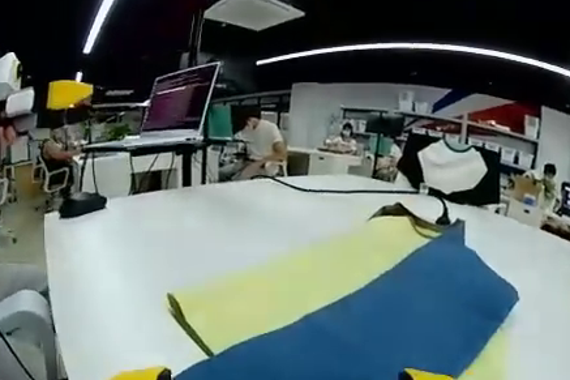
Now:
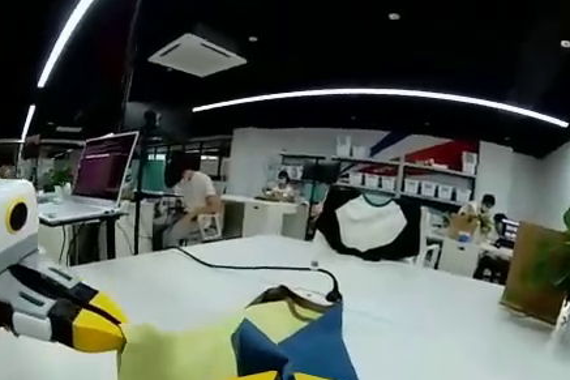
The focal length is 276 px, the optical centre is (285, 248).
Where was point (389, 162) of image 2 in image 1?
[452, 120]
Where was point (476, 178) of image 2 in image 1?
[538, 143]
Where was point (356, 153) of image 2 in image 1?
[419, 109]
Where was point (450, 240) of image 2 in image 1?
[516, 202]
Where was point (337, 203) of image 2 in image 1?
[418, 146]
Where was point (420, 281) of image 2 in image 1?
[504, 226]
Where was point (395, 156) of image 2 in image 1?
[458, 113]
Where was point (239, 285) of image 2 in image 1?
[347, 207]
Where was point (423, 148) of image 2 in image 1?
[486, 108]
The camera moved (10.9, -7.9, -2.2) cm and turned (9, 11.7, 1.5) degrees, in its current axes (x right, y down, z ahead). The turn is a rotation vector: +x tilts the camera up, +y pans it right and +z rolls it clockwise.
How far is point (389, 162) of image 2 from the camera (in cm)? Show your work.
Match in image 1: (452, 120)
Lens distortion: too large to triangulate
Estimated depth: about 482.6 cm
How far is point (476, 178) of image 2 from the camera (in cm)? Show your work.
Match in image 1: (538, 143)
Lens distortion: too large to triangulate
Estimated depth: about 392.8 cm
